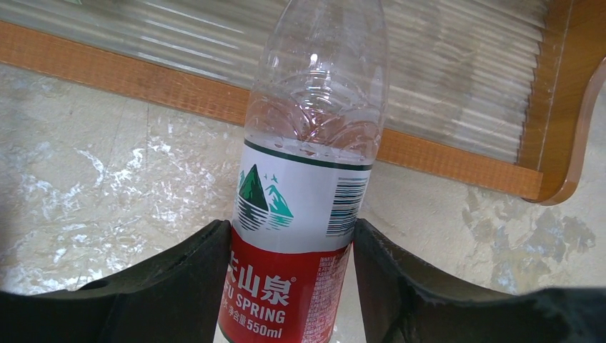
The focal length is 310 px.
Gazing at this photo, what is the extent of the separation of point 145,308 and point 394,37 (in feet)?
0.705

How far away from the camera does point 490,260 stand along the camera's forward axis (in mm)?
232

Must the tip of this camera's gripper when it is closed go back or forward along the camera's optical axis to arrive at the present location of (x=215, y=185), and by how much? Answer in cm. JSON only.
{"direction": "forward", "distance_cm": 4.4}

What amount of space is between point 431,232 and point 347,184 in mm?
132

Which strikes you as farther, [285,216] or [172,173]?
[172,173]

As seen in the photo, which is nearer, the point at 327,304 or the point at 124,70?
the point at 327,304

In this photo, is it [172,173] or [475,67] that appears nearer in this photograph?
[172,173]

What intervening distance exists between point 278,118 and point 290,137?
10mm

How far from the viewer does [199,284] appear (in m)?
0.096

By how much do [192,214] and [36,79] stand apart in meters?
0.116

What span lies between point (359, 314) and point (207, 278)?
0.143 m

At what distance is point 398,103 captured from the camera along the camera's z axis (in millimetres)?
214

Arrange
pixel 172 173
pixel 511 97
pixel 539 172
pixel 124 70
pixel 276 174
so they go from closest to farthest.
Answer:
pixel 276 174, pixel 124 70, pixel 172 173, pixel 539 172, pixel 511 97

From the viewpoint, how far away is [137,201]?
18.4 centimetres

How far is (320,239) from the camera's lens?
0.394ft

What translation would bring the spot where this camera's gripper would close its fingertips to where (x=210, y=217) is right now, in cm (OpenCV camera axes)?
(-5.3, 0.3, 4.4)

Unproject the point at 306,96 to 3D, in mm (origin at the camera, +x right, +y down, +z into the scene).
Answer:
(0, -31, 122)

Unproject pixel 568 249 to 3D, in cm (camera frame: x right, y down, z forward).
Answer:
(21.1, 6.0, 24.6)

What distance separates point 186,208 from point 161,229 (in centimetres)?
1.9

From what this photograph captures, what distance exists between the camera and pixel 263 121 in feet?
0.399

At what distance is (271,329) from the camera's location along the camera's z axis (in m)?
0.124

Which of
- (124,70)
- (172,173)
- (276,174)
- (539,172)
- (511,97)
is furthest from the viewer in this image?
(511,97)

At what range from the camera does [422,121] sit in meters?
0.218

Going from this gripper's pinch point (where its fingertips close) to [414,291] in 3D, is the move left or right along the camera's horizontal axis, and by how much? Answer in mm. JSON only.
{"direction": "right", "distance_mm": 31}

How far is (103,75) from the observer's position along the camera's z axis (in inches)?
6.23

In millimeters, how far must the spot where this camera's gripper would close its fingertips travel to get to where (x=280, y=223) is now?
32

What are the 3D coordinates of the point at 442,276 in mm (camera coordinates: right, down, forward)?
(36, 27, 81)
